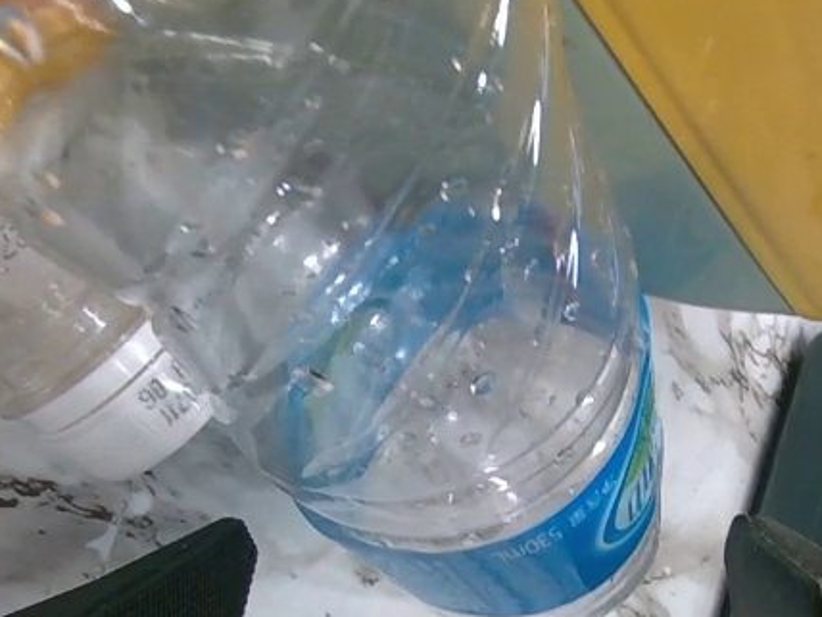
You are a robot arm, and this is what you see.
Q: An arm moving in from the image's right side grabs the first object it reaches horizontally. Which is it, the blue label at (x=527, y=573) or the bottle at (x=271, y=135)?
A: The blue label.
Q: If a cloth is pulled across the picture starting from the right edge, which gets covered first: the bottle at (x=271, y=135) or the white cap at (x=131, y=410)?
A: The bottle.
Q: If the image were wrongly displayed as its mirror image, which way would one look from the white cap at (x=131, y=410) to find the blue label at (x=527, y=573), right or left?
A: Left.
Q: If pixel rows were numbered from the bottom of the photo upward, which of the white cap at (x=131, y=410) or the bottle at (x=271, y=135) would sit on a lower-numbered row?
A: The white cap.
